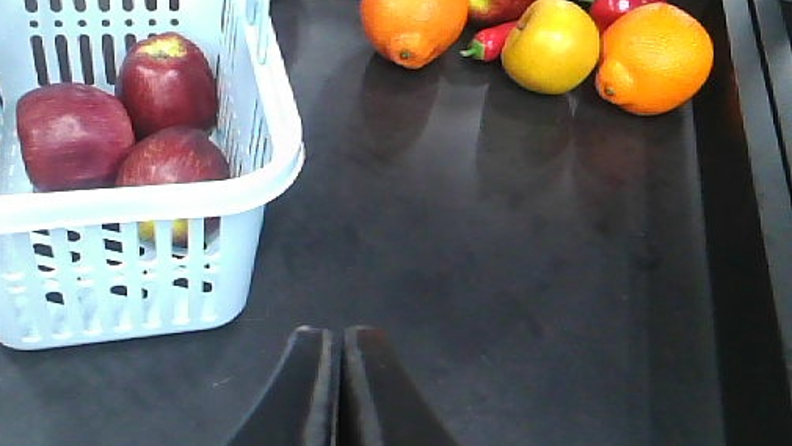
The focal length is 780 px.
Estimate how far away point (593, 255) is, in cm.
56.3
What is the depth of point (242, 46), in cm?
48.6
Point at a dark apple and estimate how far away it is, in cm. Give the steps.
Position in the image: (168, 90)
Edges: (116, 89), (214, 77)
Apparent size = sqrt((214 - 116)^2 + (89 - 77)^2) = 99 px
True size: about 6.8 cm
Depth = focal length * true size / apparent size = 780 * 6.8 / 99 = 53.6 cm
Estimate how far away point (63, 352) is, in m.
0.45
